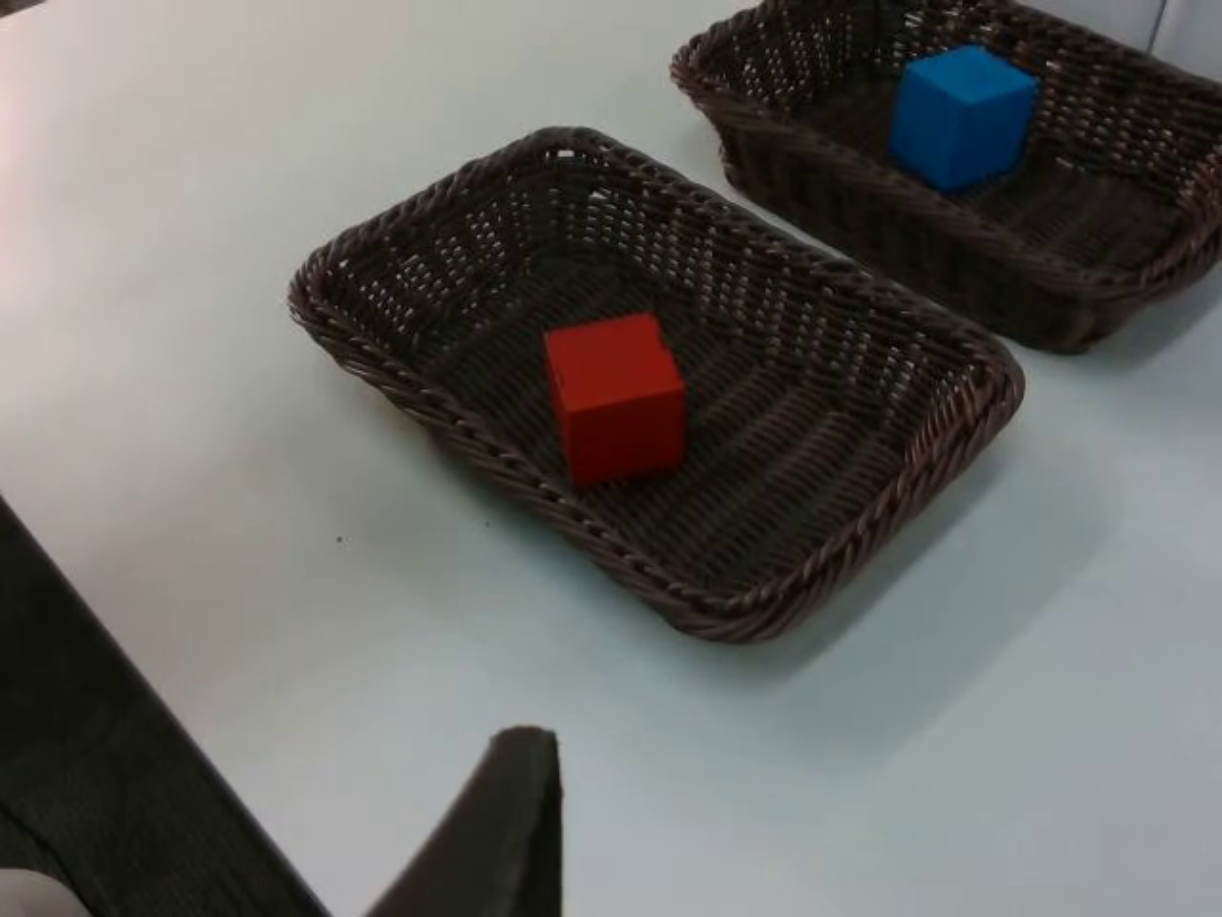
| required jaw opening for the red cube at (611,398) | 53 mm. |
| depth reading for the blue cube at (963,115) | 595 mm. |
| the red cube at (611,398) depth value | 473 mm. |
